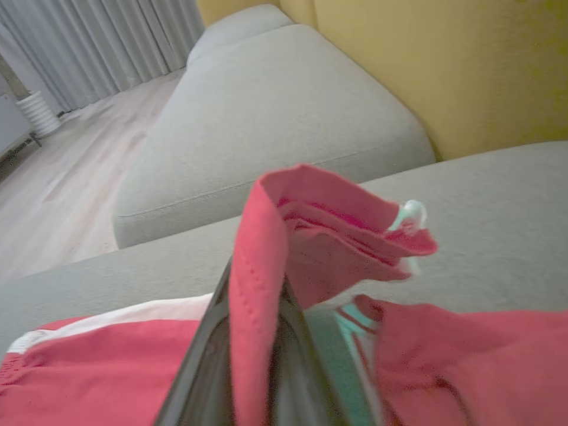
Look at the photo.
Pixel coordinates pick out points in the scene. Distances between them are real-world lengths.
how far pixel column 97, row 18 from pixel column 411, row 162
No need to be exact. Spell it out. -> Three hundred sixty-two centimetres.
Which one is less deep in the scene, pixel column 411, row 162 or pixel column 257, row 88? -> Pixel column 411, row 162.
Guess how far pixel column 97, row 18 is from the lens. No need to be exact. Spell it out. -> Two hundred seventy-nine centimetres.
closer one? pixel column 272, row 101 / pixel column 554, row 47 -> Pixel column 554, row 47.
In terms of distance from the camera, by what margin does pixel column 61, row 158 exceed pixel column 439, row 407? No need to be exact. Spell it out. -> One hundred eighty-five centimetres.
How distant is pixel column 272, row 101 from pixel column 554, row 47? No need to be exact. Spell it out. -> Forty centimetres.
